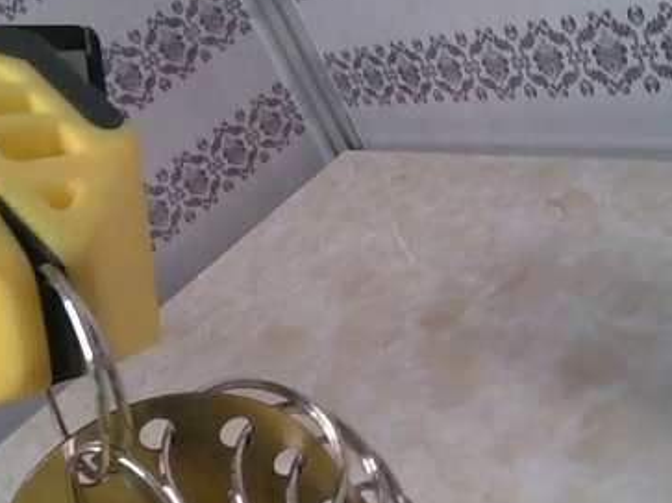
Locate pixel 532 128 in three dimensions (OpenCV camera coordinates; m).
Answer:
(0.184, -0.114, 0.701)

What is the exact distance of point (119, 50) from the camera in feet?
2.552

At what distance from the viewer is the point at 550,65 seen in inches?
25.29

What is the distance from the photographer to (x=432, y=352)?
0.504 meters

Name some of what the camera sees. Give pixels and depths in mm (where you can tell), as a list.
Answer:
- table (628, 363): 412 mm
- keyring (91, 344)

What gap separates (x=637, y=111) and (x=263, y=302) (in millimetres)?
358

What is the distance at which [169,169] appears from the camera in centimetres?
82.3

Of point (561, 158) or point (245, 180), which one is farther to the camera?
point (245, 180)

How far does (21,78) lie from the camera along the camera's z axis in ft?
0.367

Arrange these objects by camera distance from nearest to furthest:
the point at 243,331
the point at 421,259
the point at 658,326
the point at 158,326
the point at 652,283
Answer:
the point at 158,326, the point at 658,326, the point at 652,283, the point at 421,259, the point at 243,331

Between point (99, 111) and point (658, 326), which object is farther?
point (658, 326)

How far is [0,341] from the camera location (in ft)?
0.248

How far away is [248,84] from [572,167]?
1.342 ft

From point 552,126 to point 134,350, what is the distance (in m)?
0.638

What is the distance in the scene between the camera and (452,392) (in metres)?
0.460

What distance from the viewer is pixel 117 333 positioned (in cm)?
9.0

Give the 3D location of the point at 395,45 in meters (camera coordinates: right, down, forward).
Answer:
(0.060, -0.209, 0.772)

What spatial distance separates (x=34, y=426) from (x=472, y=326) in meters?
0.447
